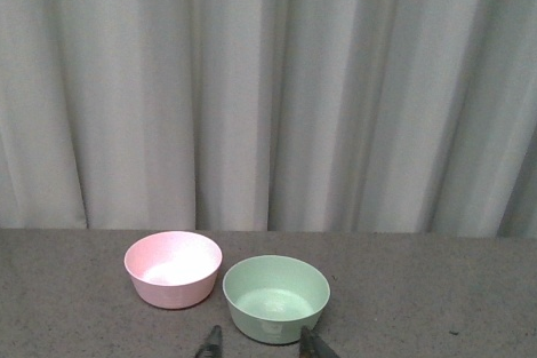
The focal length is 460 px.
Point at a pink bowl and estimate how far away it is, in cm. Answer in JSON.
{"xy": [173, 267], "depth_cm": 61.7}
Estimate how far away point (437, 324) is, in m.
0.53
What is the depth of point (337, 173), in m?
0.69
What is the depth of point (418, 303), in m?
0.56
